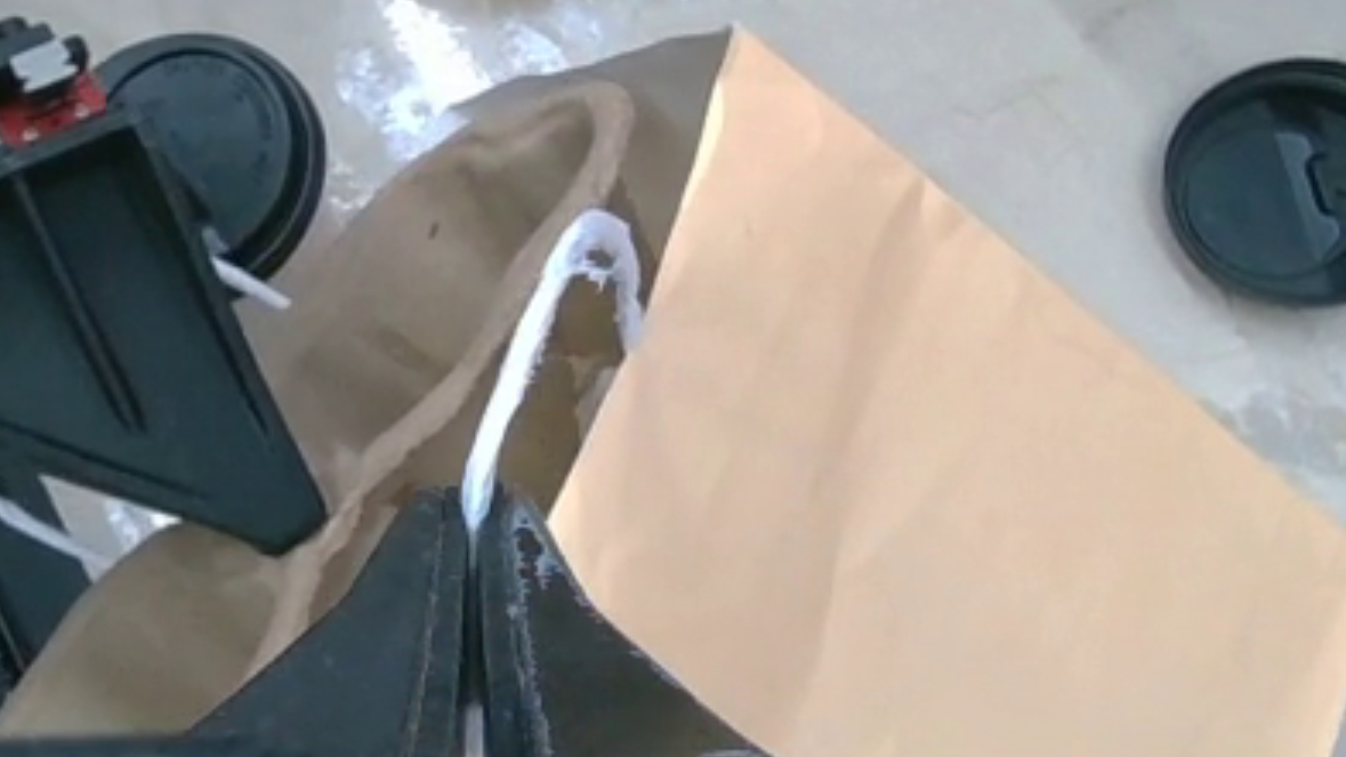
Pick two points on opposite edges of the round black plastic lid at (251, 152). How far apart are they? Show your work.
Real size ≈ 7.5 cm
Opposite edges: (166, 37), (307, 227)
Size in pixels = √((307 − 166)² + (227 − 37)²) = 237 px
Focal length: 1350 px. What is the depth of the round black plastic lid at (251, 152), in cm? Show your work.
Depth = focal length × real size / size in pixels = 1350 × 7.5 / 237 = 42.7 cm
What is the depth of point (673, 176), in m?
0.231
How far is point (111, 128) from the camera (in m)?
0.228
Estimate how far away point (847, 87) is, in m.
0.516
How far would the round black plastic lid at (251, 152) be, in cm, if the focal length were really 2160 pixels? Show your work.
Depth = focal length × real size / size in pixels = 2160 × 7.5 / 237 = 68.4 cm
